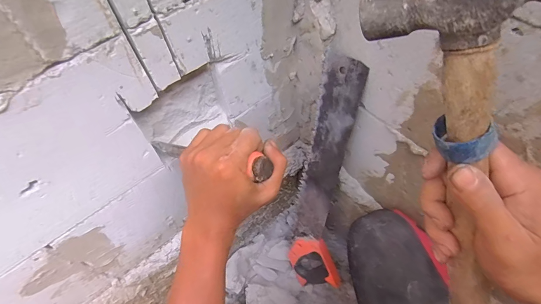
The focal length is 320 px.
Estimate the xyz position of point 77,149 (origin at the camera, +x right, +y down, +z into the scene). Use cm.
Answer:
(-21.4, -0.3, 35.7)

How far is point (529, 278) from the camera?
204mm

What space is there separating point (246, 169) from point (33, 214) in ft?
0.84

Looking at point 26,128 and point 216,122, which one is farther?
point 216,122

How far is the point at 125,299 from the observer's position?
22.81 inches

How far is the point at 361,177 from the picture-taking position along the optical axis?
23.09 inches

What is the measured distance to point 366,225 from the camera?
1.649ft

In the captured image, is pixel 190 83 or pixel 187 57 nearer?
pixel 187 57

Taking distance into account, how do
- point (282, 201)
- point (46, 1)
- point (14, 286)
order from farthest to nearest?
point (282, 201)
point (14, 286)
point (46, 1)

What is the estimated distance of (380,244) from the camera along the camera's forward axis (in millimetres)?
479

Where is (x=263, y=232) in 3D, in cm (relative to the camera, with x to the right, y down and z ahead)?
(-1.7, 21.0, 83.8)

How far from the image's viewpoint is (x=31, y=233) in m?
0.38

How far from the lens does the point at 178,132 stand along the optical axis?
0.47 m

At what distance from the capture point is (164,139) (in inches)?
18.22

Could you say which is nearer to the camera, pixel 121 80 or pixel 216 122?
pixel 121 80

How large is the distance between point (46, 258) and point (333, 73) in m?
0.46

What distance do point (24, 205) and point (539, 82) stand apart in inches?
20.44

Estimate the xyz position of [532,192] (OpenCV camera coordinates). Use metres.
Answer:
(0.168, 0.026, 0.202)

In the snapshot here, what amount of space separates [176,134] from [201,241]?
0.20 m

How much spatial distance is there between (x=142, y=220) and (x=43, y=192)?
179 millimetres

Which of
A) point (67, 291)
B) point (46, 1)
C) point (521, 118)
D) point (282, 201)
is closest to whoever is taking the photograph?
point (46, 1)

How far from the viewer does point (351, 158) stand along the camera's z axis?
576mm

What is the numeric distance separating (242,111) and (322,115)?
0.13 m
